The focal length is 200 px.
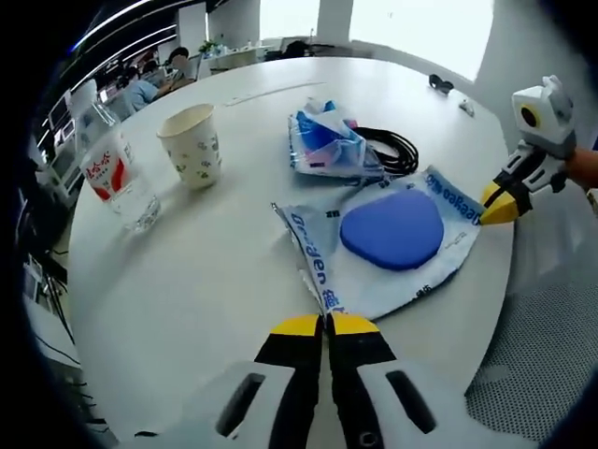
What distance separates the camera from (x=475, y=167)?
0.899 feet

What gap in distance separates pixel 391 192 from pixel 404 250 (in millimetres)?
70

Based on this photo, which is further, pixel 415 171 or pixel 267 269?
pixel 415 171

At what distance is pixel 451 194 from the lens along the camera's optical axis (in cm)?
19.0

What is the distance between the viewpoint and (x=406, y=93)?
19.73 inches

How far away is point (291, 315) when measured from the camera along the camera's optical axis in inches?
5.21

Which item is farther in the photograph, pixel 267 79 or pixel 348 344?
pixel 267 79

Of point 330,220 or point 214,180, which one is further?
point 214,180

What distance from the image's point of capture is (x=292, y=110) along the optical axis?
12.41 inches

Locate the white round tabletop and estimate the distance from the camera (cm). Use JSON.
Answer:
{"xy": [187, 290], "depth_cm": 13.3}

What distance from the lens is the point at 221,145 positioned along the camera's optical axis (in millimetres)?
246

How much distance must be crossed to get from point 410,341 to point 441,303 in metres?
0.046

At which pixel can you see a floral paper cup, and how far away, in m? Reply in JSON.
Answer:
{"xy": [192, 145], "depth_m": 0.142}

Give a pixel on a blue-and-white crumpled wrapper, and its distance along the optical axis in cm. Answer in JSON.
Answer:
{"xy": [327, 145], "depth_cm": 20.0}

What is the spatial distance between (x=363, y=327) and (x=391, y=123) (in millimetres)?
363

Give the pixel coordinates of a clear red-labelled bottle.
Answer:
[117,178]

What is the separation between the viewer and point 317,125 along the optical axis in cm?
20.7

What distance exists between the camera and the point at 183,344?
4.26 inches

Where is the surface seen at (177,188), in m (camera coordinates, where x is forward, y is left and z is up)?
(0.195, 0.175, 0.052)

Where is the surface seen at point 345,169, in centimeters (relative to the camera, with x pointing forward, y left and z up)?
(19.8, -2.8, 6.3)

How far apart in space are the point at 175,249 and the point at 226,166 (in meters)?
0.121
